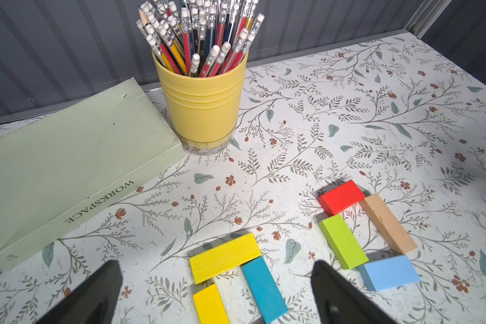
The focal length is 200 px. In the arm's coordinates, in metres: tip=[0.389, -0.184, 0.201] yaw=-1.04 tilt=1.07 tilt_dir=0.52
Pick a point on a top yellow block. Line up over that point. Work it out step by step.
Top yellow block: at (238, 251)
Spot straight below the gripper: (212, 288)
Gap right in the image ≈ 0.033 m
Gap up in the image ≈ 0.038 m
Image right, in the arm's axes = (cos(yaw), sin(yaw)) = (cos(-1.04), sin(-1.04)) = (0.506, -0.862)
Image up, in the arm's axes = (-sin(yaw), cos(yaw)) = (0.862, 0.506)
Move = gap right * image right + gap up * image up = 0.033 * (0.506, -0.862) + 0.038 * (0.862, 0.506) = (0.049, -0.009) m
New position = tip + move = (0.389, -0.184) + (0.049, -0.009) = (0.438, -0.193) m
Distance to move = sqrt(0.049^2 + (-0.009)^2) = 0.050 m
Lined up before moving (within 0.02 m)? 0.050 >= 0.02, so no
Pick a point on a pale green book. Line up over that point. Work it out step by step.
Pale green book: at (48, 174)
Spot straight below the gripper: (212, 288)
Gap right in the image ≈ -0.232 m
Gap up in the image ≈ 0.127 m
Image right, in the arm's axes = (cos(yaw), sin(yaw)) = (cos(-1.04), sin(-1.04)) = (0.506, -0.862)
Image up, in the arm's axes = (-sin(yaw), cos(yaw)) = (0.862, 0.506)
Move = gap right * image right + gap up * image up = -0.232 * (0.506, -0.862) + 0.127 * (0.862, 0.506) = (-0.008, 0.264) m
New position = tip + move = (0.389, -0.184) + (-0.008, 0.264) = (0.381, 0.080) m
Distance to move = sqrt((-0.008)^2 + 0.264^2) = 0.264 m
Lined up before moving (within 0.02 m)? 0.264 >= 0.02, so no
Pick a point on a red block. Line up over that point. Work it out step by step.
Red block: at (347, 194)
Spot straight below the gripper: (212, 288)
Gap right in the image ≈ 0.200 m
Gap up in the image ≈ 0.110 m
Image right, in the arm's axes = (cos(yaw), sin(yaw)) = (cos(-1.04), sin(-1.04)) = (0.506, -0.862)
Image up, in the arm's axes = (-sin(yaw), cos(yaw)) = (0.862, 0.506)
Move = gap right * image right + gap up * image up = 0.200 * (0.506, -0.862) + 0.110 * (0.862, 0.506) = (0.196, -0.117) m
New position = tip + move = (0.389, -0.184) + (0.196, -0.117) = (0.585, -0.301) m
Distance to move = sqrt(0.196^2 + (-0.117)^2) = 0.228 m
Lined up before moving (within 0.02 m)? 0.228 >= 0.02, so no
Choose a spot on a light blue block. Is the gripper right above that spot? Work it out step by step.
Light blue block: at (385, 273)
Spot straight below the gripper: (212, 288)
Gap right in the image ≈ 0.213 m
Gap up in the image ≈ 0.013 m
Image right, in the arm's axes = (cos(yaw), sin(yaw)) = (cos(-1.04), sin(-1.04)) = (0.506, -0.862)
Image up, in the arm's axes = (-sin(yaw), cos(yaw)) = (0.862, 0.506)
Move = gap right * image right + gap up * image up = 0.213 * (0.506, -0.862) + 0.013 * (0.862, 0.506) = (0.119, -0.177) m
New position = tip + move = (0.389, -0.184) + (0.119, -0.177) = (0.508, -0.361) m
Distance to move = sqrt(0.119^2 + (-0.177)^2) = 0.213 m
Lined up (within 0.02 m)? 0.213 >= 0.02, so no
